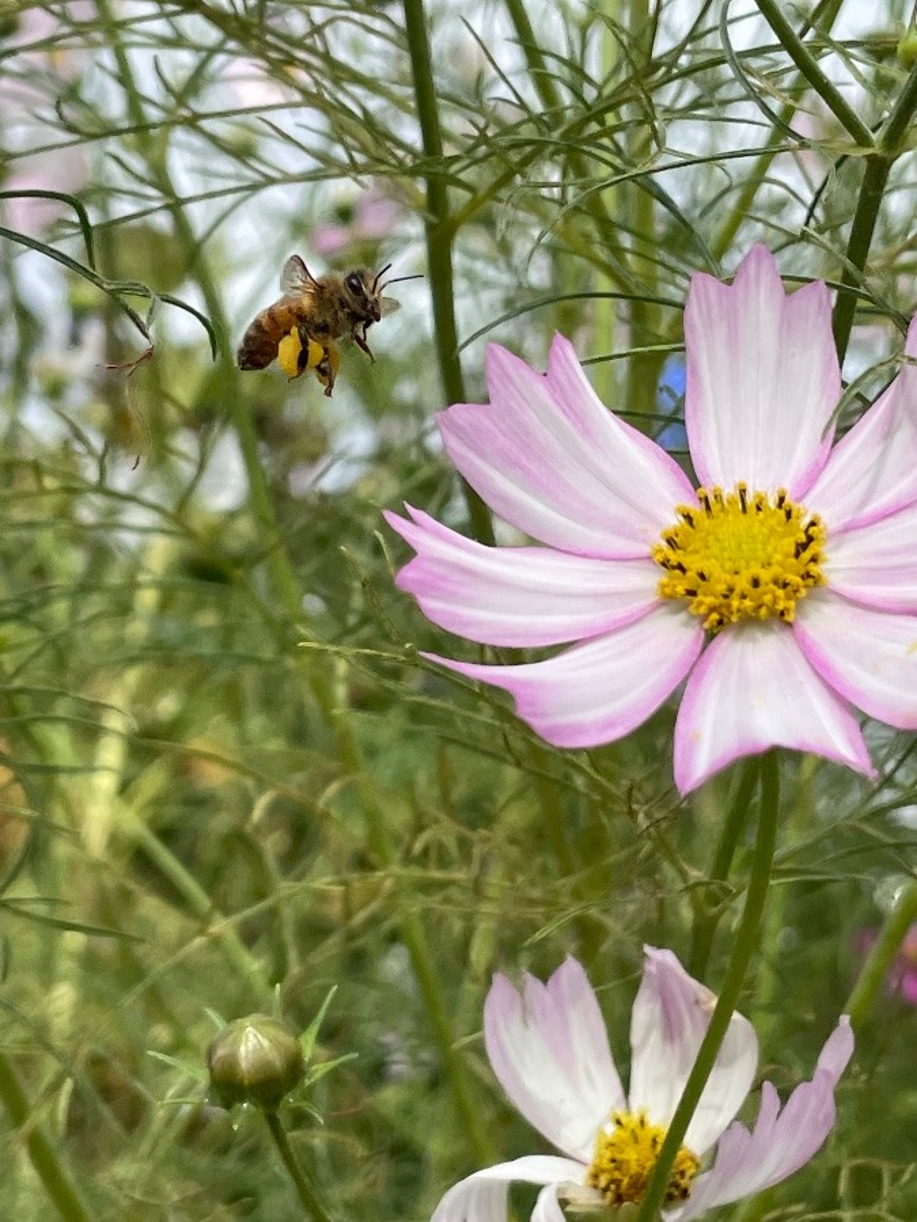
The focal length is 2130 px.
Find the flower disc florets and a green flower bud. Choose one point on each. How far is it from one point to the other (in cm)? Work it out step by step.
Flower disc florets: pixel (741, 556), depth: about 17.2 cm
Green flower bud: pixel (256, 1062), depth: about 16.9 cm
Difference in the image plane: about 5.6 cm
Depth difference = 17.2 - 16.9 = 0.3 cm
Distance = sqrt(difference in the image plane^2 + depth difference^2) = sqrt(5.6^2 + 0.3^2) = 5.6 cm
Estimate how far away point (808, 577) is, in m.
0.172
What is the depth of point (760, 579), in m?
0.171
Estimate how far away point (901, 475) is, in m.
0.169
